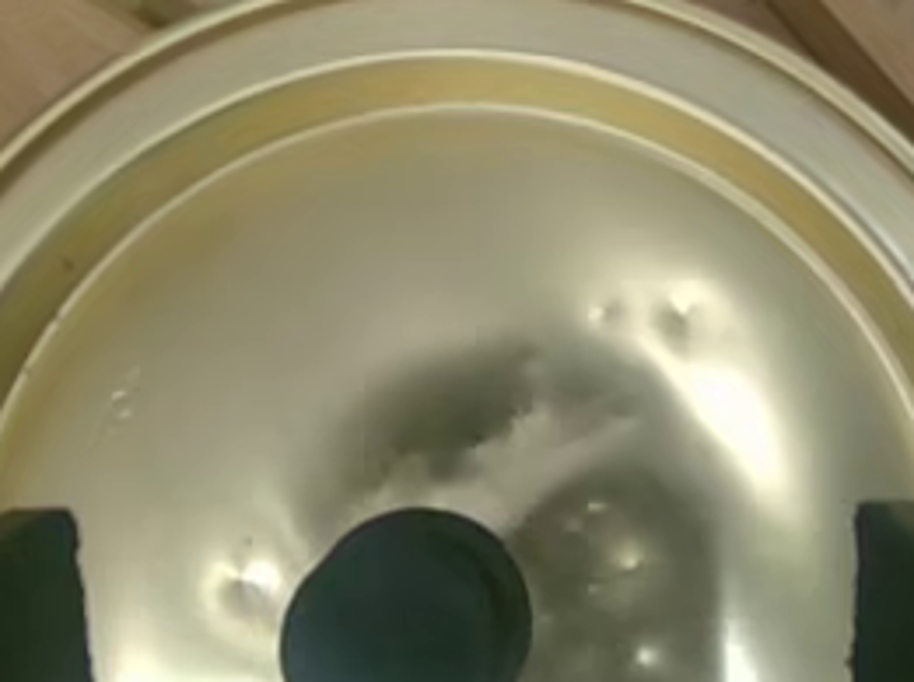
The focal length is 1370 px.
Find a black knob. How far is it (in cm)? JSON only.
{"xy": [404, 641], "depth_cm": 14.7}
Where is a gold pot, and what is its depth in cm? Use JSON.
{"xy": [530, 250], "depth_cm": 18.4}
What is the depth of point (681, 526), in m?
0.17
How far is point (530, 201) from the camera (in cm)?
18.6
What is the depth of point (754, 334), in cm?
18.0
